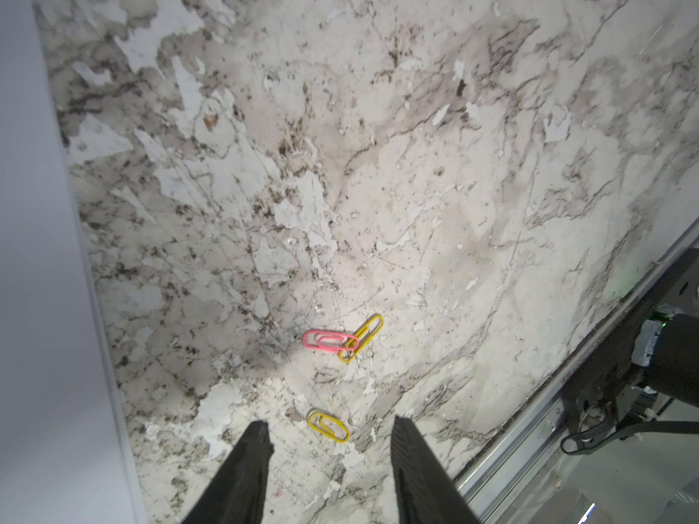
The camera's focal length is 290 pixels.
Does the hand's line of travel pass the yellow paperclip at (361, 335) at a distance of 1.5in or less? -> Yes.
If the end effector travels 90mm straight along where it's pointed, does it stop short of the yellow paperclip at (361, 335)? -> No.
